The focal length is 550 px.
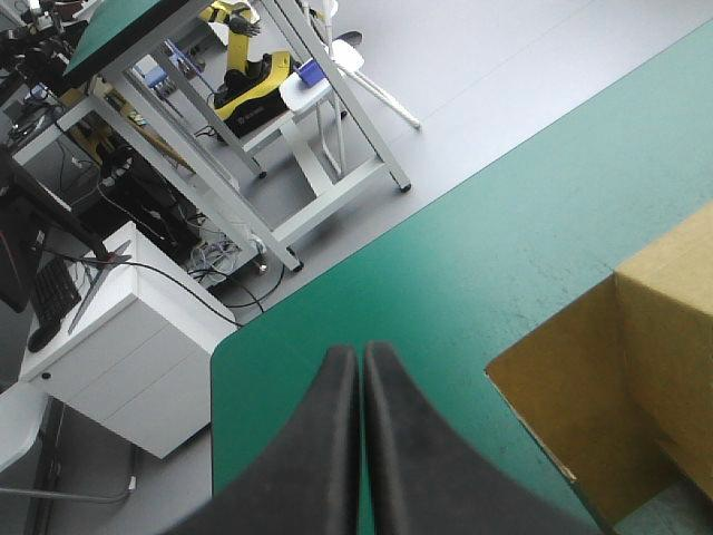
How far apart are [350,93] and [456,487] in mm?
1857

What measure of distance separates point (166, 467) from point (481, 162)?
1.391 metres

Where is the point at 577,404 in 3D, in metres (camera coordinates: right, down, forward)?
(0.143, 0.104, 0.352)

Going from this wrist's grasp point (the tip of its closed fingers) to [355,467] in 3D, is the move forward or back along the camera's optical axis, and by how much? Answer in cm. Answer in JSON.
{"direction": "back", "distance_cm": 2.6}

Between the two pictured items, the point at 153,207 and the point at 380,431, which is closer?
the point at 380,431

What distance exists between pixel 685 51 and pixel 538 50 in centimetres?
159.6

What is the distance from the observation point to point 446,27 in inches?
108.41

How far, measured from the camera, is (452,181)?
1.895m

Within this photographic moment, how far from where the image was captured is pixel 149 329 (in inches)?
58.00

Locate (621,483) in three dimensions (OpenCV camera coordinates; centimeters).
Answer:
(19.3, 17.5, 39.9)

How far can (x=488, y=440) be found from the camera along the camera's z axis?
48.3 cm

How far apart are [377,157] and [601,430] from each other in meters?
1.672

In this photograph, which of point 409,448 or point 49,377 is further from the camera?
point 49,377

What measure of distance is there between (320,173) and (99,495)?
4.517 feet

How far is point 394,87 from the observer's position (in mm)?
2609

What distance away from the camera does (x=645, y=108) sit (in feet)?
2.136

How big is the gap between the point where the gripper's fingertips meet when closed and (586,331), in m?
0.243

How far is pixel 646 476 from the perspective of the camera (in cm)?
39.8

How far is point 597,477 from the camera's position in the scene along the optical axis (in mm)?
393

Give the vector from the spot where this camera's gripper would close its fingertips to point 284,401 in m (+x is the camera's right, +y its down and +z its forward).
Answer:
(-0.079, 0.156, 0.517)

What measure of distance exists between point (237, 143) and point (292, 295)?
2.111 metres

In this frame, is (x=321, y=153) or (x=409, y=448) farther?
(x=321, y=153)

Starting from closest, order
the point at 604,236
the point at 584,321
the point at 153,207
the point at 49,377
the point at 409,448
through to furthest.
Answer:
the point at 409,448
the point at 584,321
the point at 604,236
the point at 49,377
the point at 153,207

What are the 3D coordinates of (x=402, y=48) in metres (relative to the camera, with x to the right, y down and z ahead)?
(0.261, -0.987, 2.851)

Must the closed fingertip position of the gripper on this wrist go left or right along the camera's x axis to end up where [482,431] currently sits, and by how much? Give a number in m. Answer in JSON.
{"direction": "right", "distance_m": 0.114}

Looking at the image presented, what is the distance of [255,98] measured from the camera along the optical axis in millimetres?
2728

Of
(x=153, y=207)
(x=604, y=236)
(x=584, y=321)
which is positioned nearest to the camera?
(x=584, y=321)
